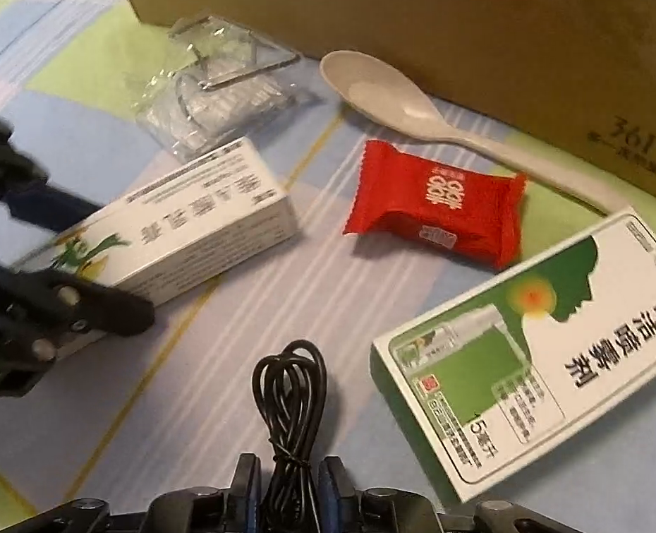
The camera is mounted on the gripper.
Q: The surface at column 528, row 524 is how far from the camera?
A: 3.0 inches
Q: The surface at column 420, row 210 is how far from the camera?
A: 7.4 inches
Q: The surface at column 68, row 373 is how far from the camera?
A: 7.4 inches
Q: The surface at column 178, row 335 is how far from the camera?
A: 7.7 inches
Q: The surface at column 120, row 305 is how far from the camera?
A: 6.8 inches
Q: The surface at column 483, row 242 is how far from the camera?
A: 7.4 inches
